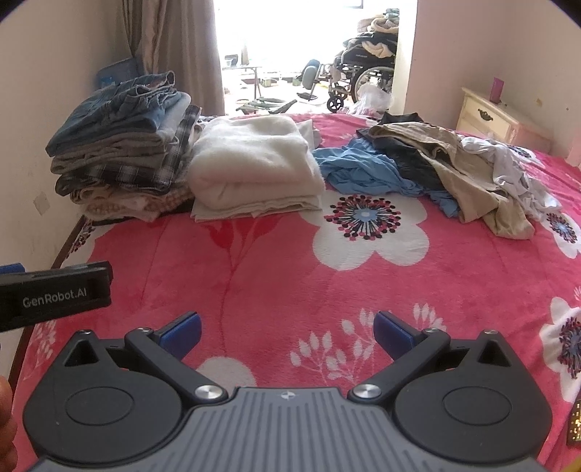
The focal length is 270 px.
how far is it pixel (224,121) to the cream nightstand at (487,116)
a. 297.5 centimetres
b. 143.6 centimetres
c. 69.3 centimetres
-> b
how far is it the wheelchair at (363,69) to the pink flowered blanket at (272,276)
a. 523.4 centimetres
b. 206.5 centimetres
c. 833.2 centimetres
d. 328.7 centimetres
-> b
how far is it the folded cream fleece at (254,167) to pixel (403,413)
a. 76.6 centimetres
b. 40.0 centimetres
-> b
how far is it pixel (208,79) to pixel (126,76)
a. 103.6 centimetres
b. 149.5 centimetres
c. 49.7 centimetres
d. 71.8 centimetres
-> c
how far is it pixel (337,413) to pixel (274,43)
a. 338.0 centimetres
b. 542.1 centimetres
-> a
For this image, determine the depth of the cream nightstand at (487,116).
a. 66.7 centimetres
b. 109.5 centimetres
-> b
